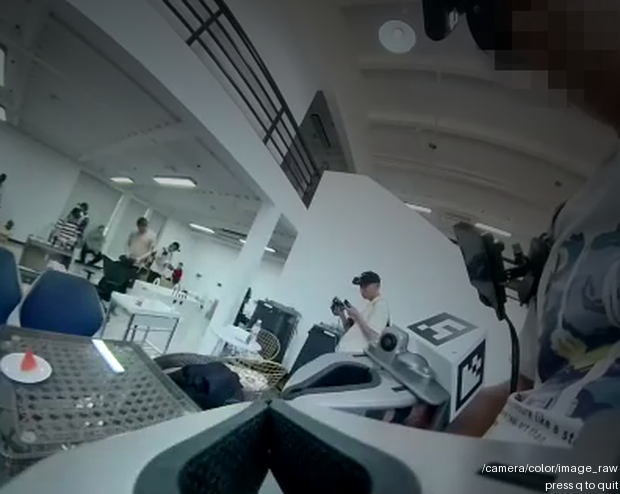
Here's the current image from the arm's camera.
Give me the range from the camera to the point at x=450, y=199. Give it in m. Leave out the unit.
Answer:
6.76
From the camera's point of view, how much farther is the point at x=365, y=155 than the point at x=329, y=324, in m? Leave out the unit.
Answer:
2.84
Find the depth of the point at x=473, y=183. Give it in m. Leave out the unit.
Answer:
5.88
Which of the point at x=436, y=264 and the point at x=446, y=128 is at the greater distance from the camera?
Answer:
point at x=446, y=128
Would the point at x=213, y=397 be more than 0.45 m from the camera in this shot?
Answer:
yes
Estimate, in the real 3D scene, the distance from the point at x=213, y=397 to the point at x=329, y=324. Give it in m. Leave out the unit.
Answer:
2.49
